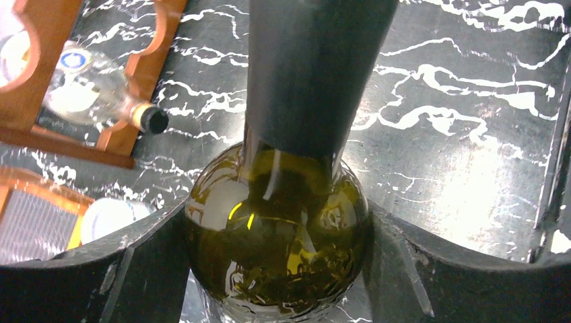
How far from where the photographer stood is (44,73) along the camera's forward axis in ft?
0.83

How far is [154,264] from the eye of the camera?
0.09 metres

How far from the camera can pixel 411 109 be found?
0.27 m

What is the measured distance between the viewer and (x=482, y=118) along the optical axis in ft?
0.80

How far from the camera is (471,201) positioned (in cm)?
23.6

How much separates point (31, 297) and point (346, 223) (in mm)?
79

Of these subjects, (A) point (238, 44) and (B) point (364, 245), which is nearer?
(B) point (364, 245)

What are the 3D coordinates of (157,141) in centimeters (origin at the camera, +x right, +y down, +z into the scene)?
(-15.0, -2.8, 35.6)

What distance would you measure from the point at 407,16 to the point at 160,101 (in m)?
0.29

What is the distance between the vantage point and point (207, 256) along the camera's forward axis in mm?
100

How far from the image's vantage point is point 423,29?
27.4 cm

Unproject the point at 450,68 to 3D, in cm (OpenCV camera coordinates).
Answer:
(15.4, -8.7, 26.0)

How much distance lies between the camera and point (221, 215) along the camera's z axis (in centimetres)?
9.6

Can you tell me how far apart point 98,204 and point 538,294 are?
1.122 feet

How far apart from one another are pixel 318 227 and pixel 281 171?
2.6 cm

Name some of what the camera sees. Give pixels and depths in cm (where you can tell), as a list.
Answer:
- clear bottle (87,87)
- wine bottle (276,269): 8.8 cm

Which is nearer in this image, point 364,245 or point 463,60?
point 364,245

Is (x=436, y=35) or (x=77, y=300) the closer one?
(x=77, y=300)
